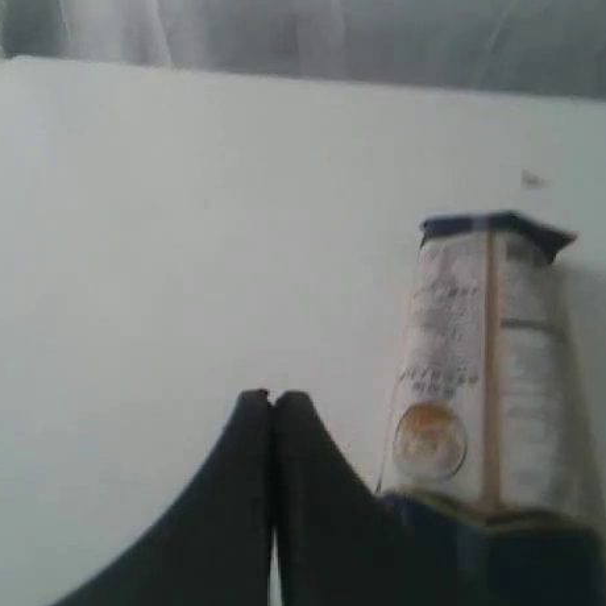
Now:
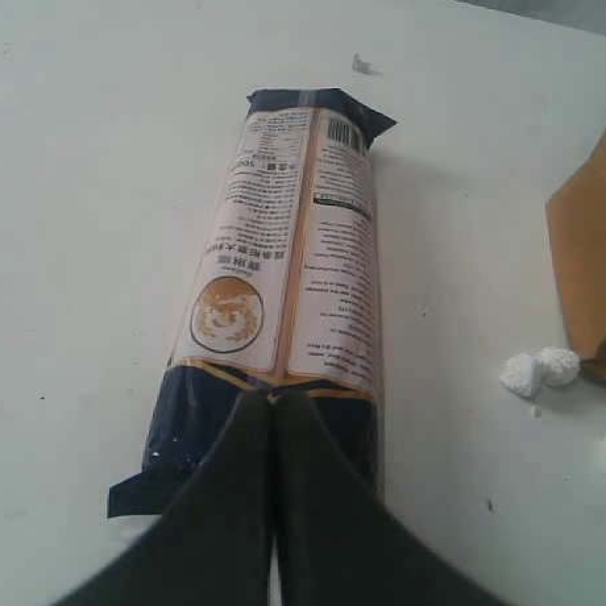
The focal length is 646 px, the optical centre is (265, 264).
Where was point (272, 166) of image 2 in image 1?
[454, 292]
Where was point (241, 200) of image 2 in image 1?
[428, 328]
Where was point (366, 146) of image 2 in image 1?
[548, 264]
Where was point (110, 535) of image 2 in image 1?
out of view
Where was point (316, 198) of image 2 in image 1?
[504, 321]
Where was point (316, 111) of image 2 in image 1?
[491, 234]
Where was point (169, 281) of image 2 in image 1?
[365, 408]
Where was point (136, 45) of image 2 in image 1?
[312, 188]
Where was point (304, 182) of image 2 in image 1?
[490, 306]
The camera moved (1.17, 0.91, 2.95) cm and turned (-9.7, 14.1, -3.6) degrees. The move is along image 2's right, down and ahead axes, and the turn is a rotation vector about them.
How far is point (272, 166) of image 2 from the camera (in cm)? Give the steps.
Match in image 1: (454, 292)
Lens distortion: small
With the camera's turn undone = (454, 292) rotated by (9.7, -14.1, 3.6) degrees = (292, 189)
Shift in y = 189 − 166 = 23 px
Pixels from centre = 189 − 264 = -75 px
Depth = (focal length × move down − pixels from centre × move ahead) / shift = (646 × 0.91 − (-75) × 2.95) / 23 = (587.86 − (-221.25)) / 23 = 809.11 / 23 = 35.2 cm
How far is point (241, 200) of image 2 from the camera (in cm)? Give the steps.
Match in image 1: (428, 328)
Lens distortion: small
With the camera's turn undone = (428, 328) rotated by (9.7, -14.1, 3.6) degrees = (264, 222)
Shift in x = 264 − 241 = 23 px
Pixels from centre = 264 − 265 = -1 px
Depth = (focal length × move right − pixels from centre × move ahead) / shift = (646 × 1.17 − (-1) × 2.95) / 23 = (755.82 − (-2.95)) / 23 = 758.77 / 23 = 33.0 cm
